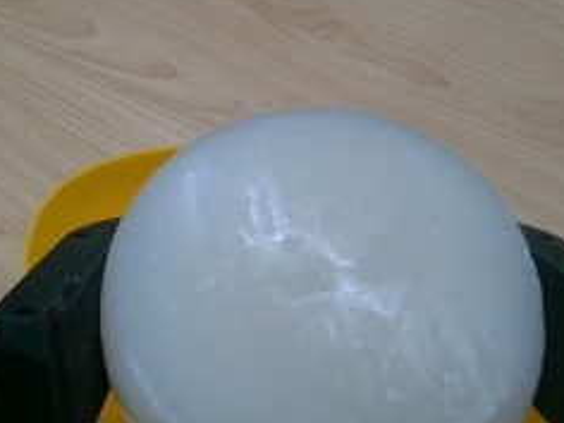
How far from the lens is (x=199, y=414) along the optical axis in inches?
2.52

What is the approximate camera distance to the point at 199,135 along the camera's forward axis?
20.5 cm

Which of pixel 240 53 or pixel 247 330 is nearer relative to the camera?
pixel 247 330

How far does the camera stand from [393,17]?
0.24m

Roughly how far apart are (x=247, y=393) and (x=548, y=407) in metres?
0.05

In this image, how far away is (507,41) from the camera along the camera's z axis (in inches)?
9.01

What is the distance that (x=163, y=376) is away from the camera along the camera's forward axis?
0.218 ft

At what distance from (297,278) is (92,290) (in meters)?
0.03

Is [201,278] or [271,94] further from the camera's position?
[271,94]

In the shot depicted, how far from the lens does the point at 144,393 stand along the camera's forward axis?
0.219 feet

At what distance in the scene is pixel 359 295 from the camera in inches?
2.69

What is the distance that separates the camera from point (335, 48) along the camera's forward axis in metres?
0.23

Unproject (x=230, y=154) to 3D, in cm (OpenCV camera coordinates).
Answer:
(-0.8, -0.9, 7.8)

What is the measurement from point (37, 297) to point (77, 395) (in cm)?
1.5

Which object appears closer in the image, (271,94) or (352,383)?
(352,383)

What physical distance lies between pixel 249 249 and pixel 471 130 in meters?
0.16

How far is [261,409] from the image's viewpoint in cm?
6.4

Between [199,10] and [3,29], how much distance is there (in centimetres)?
9.1

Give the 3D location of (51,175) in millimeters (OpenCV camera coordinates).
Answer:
(-88, -14, 195)

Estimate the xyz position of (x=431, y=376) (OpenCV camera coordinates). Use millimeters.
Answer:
(19, 21, 66)

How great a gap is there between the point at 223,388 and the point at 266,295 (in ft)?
0.04
